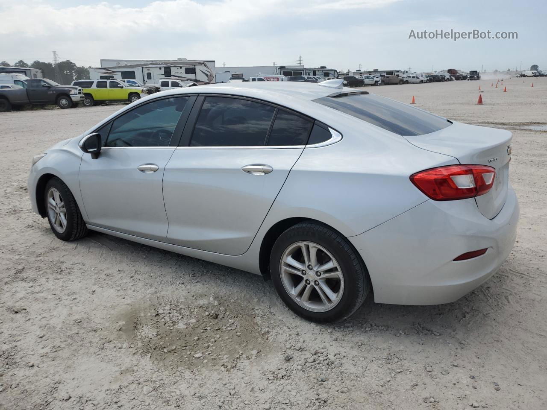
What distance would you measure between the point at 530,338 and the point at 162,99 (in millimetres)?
3209

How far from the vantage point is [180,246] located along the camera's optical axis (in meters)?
3.67

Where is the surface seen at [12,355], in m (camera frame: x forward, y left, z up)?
(2.82, 1.61, -0.93)

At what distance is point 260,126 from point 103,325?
1.75 metres

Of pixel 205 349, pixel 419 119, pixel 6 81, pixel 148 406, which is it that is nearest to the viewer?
pixel 148 406

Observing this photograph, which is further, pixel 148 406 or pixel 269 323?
pixel 269 323

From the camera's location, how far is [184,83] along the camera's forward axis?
34.0m

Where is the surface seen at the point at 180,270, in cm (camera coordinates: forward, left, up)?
(400, 81, -57)

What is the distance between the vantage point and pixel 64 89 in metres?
25.6

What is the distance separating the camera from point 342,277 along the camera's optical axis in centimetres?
280

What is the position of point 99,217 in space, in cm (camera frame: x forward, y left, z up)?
(423, 162, -11)

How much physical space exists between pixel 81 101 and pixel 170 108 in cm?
2684

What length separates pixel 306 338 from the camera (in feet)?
9.62

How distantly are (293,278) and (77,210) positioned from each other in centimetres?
248

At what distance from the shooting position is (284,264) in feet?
10.1

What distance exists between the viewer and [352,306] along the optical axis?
9.27 ft

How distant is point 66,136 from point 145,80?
89.3ft

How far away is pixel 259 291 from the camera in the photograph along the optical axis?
360 centimetres

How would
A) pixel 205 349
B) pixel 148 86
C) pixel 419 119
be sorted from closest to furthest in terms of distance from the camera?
pixel 205 349 → pixel 419 119 → pixel 148 86

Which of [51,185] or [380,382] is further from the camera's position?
[51,185]

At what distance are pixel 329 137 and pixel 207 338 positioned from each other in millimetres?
1523

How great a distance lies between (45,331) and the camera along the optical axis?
3.08 m

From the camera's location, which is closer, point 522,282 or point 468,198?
point 468,198
